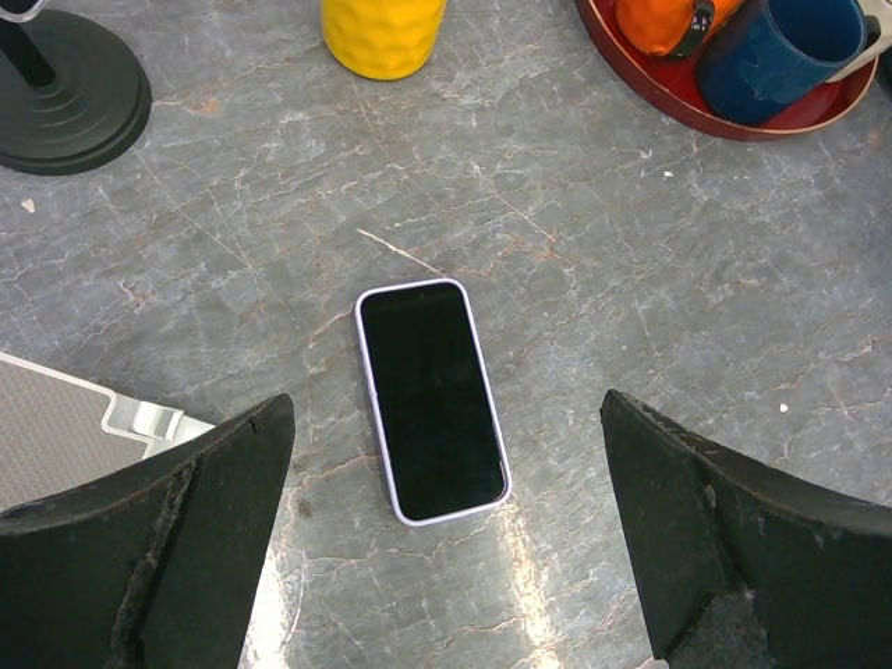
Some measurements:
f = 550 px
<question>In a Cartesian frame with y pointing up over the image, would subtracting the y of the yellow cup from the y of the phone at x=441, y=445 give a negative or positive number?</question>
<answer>negative</answer>
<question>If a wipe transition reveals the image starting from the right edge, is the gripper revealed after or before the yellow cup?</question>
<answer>before</answer>
